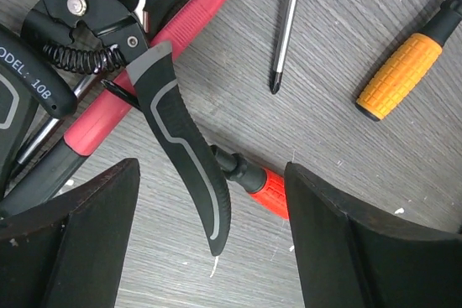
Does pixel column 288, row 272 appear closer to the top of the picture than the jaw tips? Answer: Nope.
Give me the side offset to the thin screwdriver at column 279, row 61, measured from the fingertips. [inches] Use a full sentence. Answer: Taken left-right from the claw, the thin screwdriver at column 279, row 61 is located 1.4 inches right.
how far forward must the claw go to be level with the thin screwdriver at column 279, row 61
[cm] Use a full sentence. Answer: The remaining forward travel before the fingers are even with the thin screwdriver at column 279, row 61 is 6.1 centimeters.
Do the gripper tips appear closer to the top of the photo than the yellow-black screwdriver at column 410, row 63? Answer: Nope.
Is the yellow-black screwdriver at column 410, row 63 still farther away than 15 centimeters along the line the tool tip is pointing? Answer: nope
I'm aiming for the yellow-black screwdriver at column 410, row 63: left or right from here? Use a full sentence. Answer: Compared with the jaws, the yellow-black screwdriver at column 410, row 63 is off to the right.
